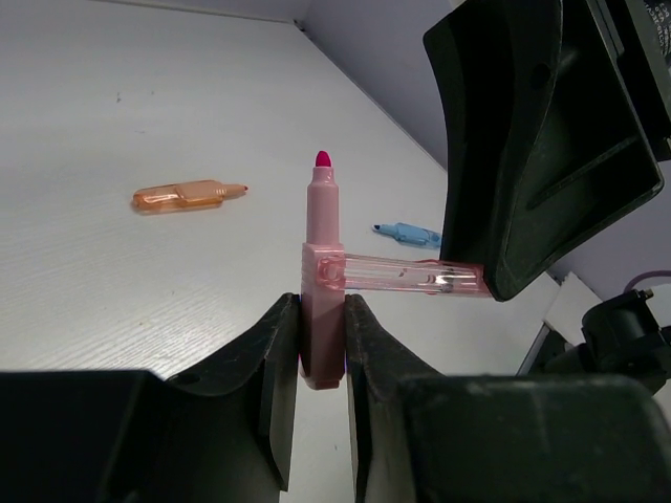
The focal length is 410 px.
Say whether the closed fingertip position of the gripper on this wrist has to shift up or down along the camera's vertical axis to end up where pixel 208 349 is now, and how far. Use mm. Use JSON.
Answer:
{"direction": "down", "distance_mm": 54}

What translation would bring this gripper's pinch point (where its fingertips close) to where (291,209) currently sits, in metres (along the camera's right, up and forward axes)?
(-0.046, 0.070, 0.310)

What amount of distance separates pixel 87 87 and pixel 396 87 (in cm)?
54.0

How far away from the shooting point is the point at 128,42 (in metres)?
0.505

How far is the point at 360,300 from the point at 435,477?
10.5 cm

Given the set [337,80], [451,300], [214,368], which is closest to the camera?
[214,368]

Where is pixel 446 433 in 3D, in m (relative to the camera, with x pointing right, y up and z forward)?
(0.008, -0.014, 0.031)

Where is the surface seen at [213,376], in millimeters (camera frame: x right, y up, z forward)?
(-23, -22, 75)

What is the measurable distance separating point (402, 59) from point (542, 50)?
68.8 cm

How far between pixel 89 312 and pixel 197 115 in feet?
0.925

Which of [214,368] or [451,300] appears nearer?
[214,368]

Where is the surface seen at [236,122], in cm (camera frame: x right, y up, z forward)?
(-12.8, 16.9, 51.1)

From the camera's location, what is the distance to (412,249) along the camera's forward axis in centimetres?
52.2

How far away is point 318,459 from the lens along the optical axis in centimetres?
29.9

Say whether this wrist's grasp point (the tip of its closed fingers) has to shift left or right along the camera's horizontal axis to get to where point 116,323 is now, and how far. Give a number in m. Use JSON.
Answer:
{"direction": "left", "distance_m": 0.153}

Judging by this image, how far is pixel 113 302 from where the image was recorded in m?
0.300

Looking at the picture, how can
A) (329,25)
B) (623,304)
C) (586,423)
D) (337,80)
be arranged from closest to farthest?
1. (586,423)
2. (623,304)
3. (337,80)
4. (329,25)

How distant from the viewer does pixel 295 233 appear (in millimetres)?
438

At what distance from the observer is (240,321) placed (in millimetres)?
342

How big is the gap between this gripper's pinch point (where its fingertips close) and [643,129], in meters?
0.139

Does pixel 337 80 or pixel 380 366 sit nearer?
pixel 380 366

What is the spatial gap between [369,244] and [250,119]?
0.224 meters

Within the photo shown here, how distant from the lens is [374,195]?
558 mm

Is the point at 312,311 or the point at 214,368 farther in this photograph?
the point at 312,311

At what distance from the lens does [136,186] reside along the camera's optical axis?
376 millimetres

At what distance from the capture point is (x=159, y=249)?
0.347 metres

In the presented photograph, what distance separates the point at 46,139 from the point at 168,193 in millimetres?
112
